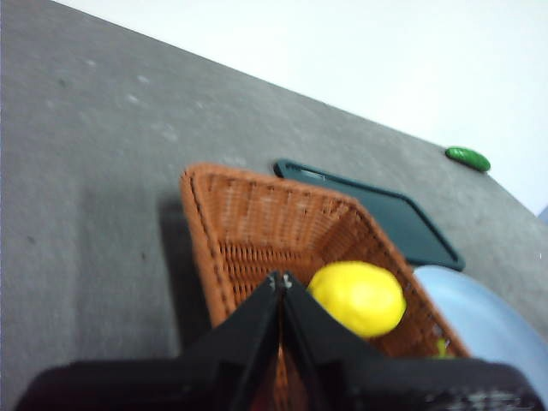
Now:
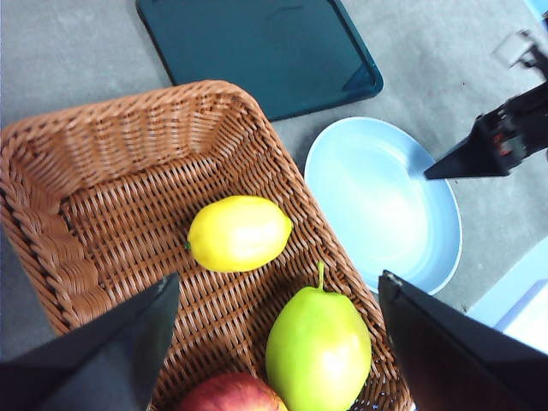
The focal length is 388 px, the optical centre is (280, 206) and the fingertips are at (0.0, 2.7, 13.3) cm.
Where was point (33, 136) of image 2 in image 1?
[213, 172]
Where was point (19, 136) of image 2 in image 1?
[203, 167]
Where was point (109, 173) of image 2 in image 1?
[243, 235]
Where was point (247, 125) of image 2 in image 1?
[360, 228]
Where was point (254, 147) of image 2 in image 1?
[365, 246]
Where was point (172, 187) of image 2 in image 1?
[289, 265]
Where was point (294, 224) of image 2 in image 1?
[407, 310]
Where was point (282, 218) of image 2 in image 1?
[398, 291]
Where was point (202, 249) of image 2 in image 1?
[325, 290]
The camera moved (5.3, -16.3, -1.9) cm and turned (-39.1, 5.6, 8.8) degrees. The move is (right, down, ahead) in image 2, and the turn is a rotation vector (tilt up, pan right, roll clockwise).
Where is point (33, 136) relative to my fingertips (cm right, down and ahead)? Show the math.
In image 1: (213, 172)
Lens distortion: small
Corrected for the turn = (213, 172) rotated by (39.1, -5.6, -8.8) degrees = (105, -153)
Parallax in y = -153 - 136 = -289 px
Pixels from centre = -153 - 206 = -359 px
Depth = (focal length · move down - pixels from centre · move ahead) / parallax = (388 · (-16.3) - (-359) · (-1.9)) / (-289) = (-6324.4 - 682.1) / (-289) = -7006.5 / (-289) = 24.2 cm
Right of the camera = (x - centre x) · depth / focal length = (33 - 280) · 24.2 / 388 = -15.4 cm
Down from the camera = (y - centre y) · depth / focal length = (136 - 206) · 24.2 / 388 = -4.4 cm
Offset = (right, down, depth) - fingertips = (-15.4, -4.4, 24.2) - (0.0, 2.7, 13.3) = (-15.4, -7.1, 10.9) cm
Between the fingers? no
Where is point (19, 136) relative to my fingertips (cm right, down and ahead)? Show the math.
In image 1: (203, 167)
Lens distortion: small
Corrected for the turn = (203, 167) rotated by (39.1, -5.6, -8.8) degrees = (88, -161)
Parallax in y = -161 - 136 = -297 px
Pixels from centre = -161 - 206 = -367 px
Depth = (focal length · move down - pixels from centre · move ahead) / parallax = (388 · (-16.3) - (-367) · (-1.9)) / (-297) = (-6324.4 - 697.3) / (-297) = -7021.7 / (-297) = 23.6 cm
Right of the camera = (x - centre x) · depth / focal length = (19 - 280) · 23.6 / 388 = -15.9 cm
Down from the camera = (y - centre y) · depth / focal length = (136 - 206) · 23.6 / 388 = -4.3 cm
Offset = (right, down, depth) - fingertips = (-15.9, -4.3, 23.6) - (0.0, 2.7, 13.3) = (-15.9, -7.0, 10.3) cm
Between the fingers? no
